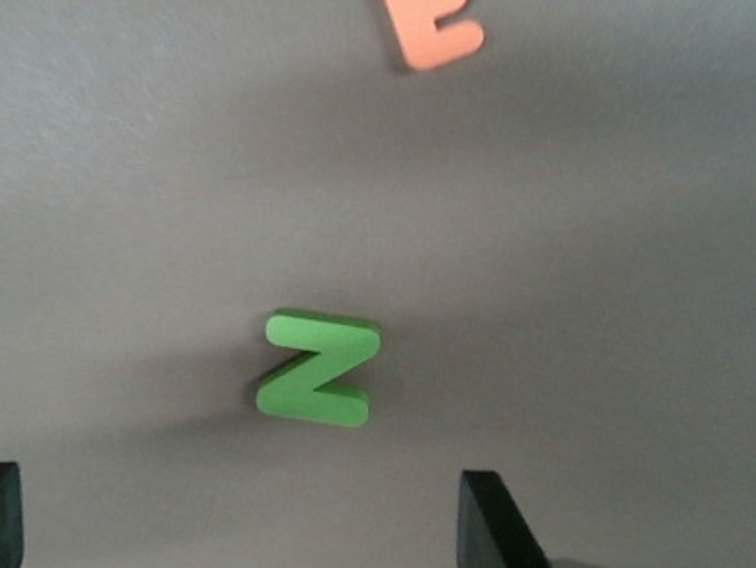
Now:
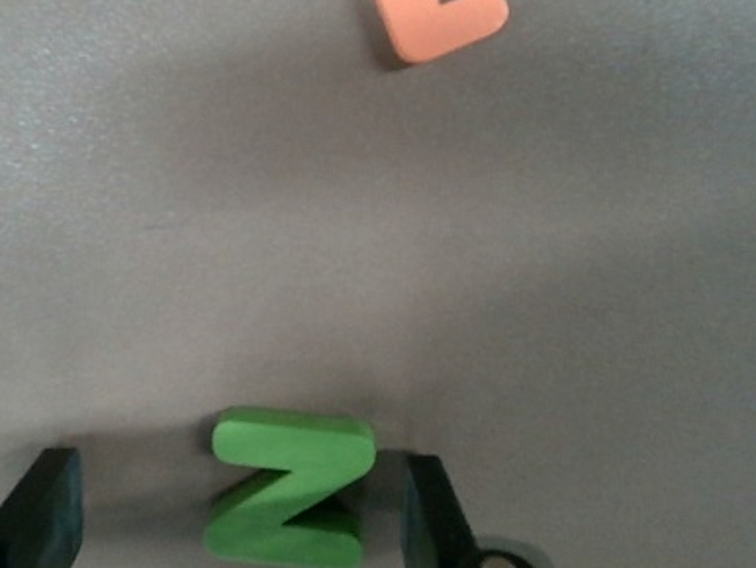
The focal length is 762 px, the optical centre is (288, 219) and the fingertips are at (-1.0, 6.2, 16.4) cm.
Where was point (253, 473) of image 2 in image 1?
[293, 354]
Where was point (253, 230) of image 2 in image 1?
[299, 182]
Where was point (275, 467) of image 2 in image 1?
[309, 349]
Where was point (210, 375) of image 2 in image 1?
[264, 283]
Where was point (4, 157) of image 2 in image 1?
[128, 124]
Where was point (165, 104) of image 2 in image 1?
[242, 91]
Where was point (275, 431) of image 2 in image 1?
[309, 324]
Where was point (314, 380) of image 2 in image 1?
[338, 290]
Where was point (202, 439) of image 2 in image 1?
[258, 326]
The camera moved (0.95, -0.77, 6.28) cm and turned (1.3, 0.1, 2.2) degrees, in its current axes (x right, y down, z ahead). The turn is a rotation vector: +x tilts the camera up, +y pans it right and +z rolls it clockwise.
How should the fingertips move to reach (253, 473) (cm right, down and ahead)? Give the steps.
Same point in image 1: (293, 354)
Lens distortion: small
Corrected for the turn = (293, 354) rotated by (-1.3, -0.1, -2.2) degrees = (297, 372)
Shift in y = 372 − 473 = -101 px
Pixels from centre = 372 − 219 = 153 px
Depth = (focal length × move down − pixels from centre × move ahead) / shift = (762 × (-0.77) − 153 × 6.28) / (-101) = (-586.74 − 960.84) / (-101) = -1547.58 / (-101) = 15.3 cm
Right of the camera = (x − centre x) × depth / focal length = (253 − 288) × 15.3 / 762 = -0.7 cm
Down from the camera = (y − centre y) × depth / focal length = (473 − 219) × 15.3 / 762 = 5.1 cm
Offset = (right, down, depth) − fingertips = (-0.7, 5.1, 15.3) − (-1.0, 6.2, 16.4) = (0.3, -1.1, -1.1) cm
Between the fingers? maybe
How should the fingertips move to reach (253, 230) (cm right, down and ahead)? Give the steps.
Same point in image 1: (299, 182)
Lens distortion: small
Corrected for the turn = (299, 182) rotated by (-1.3, -0.1, -2.2) degrees = (297, 199)
Shift in x = 297 − 253 = 44 px
Pixels from centre = 297 − 288 = 9 px
Depth = (focal length × move right − pixels from centre × move ahead) / shift = (762 × 0.95 − 9 × 6.28) / 44 = (723.9 − 56.52) / 44 = 667.38 / 44 = 15.2 cm
Right of the camera = (x − centre x) × depth / focal length = (253 − 288) × 15.2 / 762 = -0.7 cm
Down from the camera = (y − centre y) × depth / focal length = (230 − 219) × 15.2 / 762 = 0.2 cm
Offset = (right, down, depth) − fingertips = (-0.7, 0.2, 15.2) − (-1.0, 6.2, 16.4) = (0.3, -6.0, -1.2) cm
Between the fingers? no
